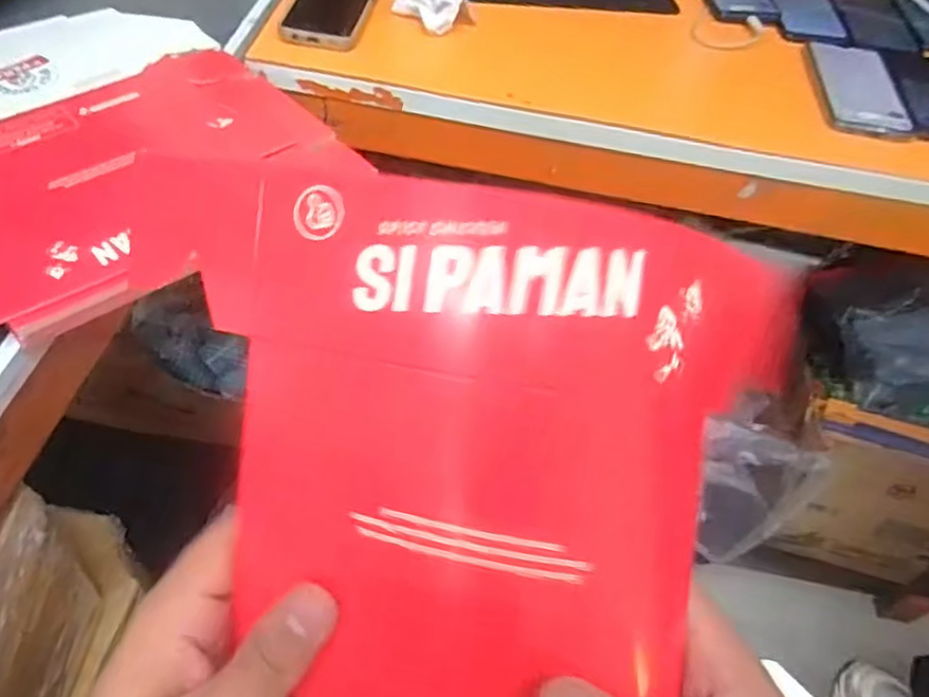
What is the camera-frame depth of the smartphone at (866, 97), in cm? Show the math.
Edge pixels: (806, 47), (912, 134)
Real size across the view ≈ 14.0 cm
Size in the image = sqrt((912 - 806)^2 + (134 - 47)^2) = 137 px
Focal length ≈ 700 px
Depth = focal length * real size / size in the image = 700 * 14.0 / 137 = 71.5 cm
